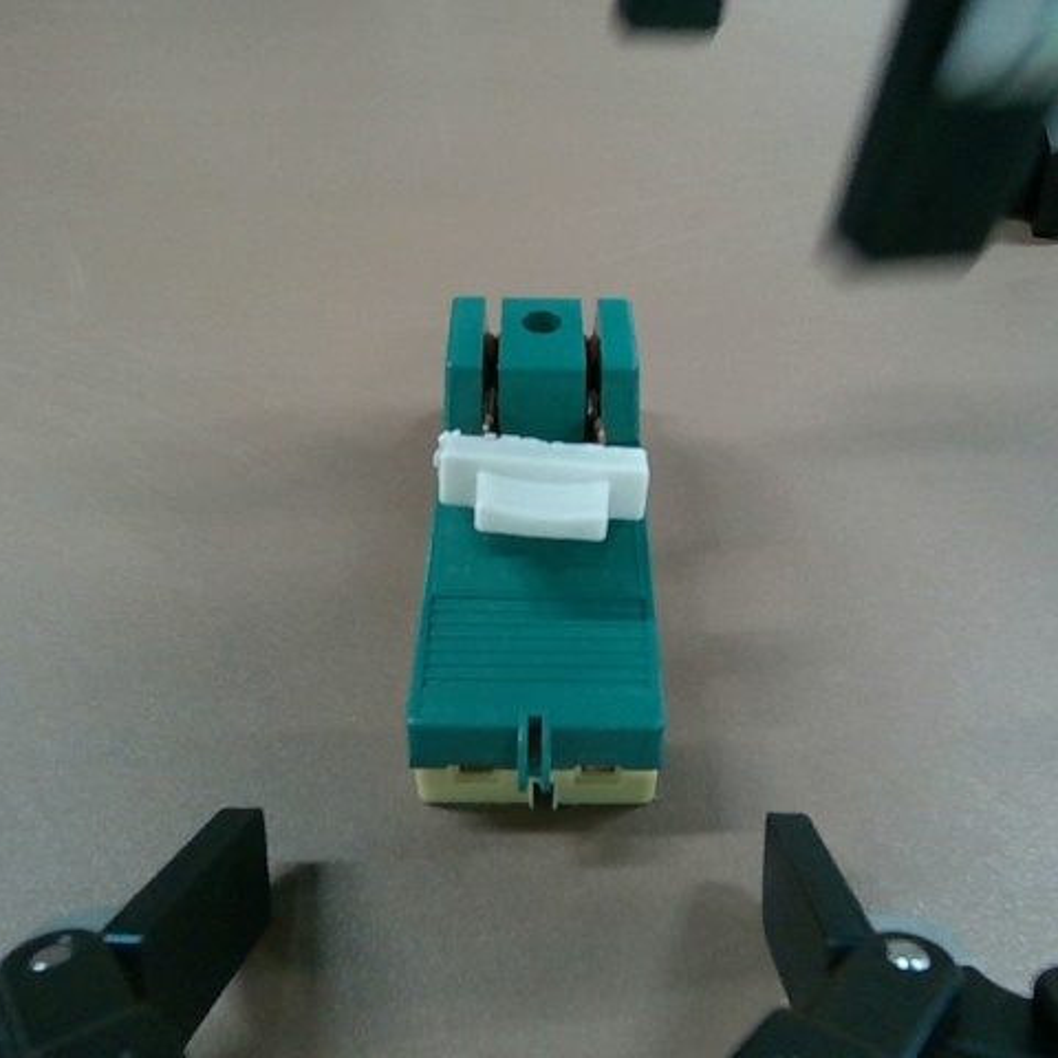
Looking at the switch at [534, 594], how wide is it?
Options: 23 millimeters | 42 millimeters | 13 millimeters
42 millimeters
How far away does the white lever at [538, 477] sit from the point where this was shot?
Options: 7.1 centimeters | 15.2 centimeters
15.2 centimeters
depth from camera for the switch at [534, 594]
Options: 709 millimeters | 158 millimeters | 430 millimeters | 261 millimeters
158 millimeters
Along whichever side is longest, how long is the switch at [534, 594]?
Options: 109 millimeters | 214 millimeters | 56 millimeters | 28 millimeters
109 millimeters
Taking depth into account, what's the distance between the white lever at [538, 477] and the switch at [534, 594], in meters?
0.022 meters
